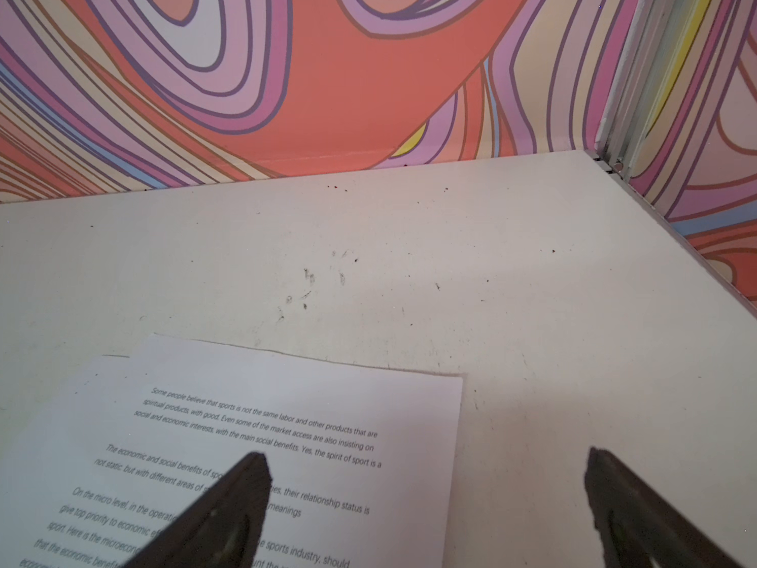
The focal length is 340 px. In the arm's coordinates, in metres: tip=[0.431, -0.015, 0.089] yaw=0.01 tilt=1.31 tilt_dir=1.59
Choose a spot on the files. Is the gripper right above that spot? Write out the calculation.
Files: pixel (323, 410)
Going straight down, the gripper lands at: (426, 544)
Gap right in the picture: about -0.056 m
Gap up in the picture: about 0.058 m
Picture right, in the arm's axes = (cos(yaw), sin(yaw)) = (cos(0.01), sin(0.01)) = (1.000, 0.010)
Picture up, in the arm's axes = (-sin(yaw), cos(yaw)) = (-0.010, 1.000)
Move = gap right * picture right + gap up * picture up = -0.056 * (1.000, 0.010) + 0.058 * (-0.010, 1.000) = (-0.057, 0.057) m
Goal = tip + move = (0.431, -0.015) + (-0.057, 0.057) = (0.374, 0.042) m
Length of the move = sqrt((-0.057)^2 + 0.057^2) = 0.081 m
Lined up (within 0.02 m)? 0.081 >= 0.02, so no
